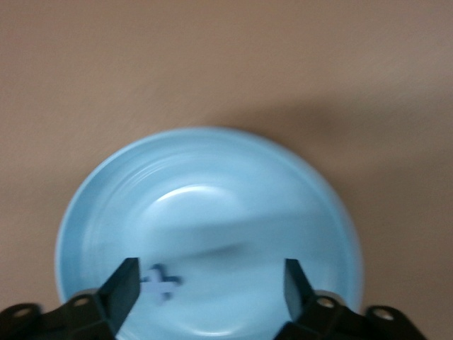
Q: As pictured, is the small blue letter to the left or the right of the gripper fingers?
A: Left.
Q: Can you tell me whether the gripper should move up or down in the image to get away from the small blue letter?
A: Up.
Q: With respect to the picture, does the blue plate @ (x=213, y=199) head down or up to reach the small blue letter?
A: Down.
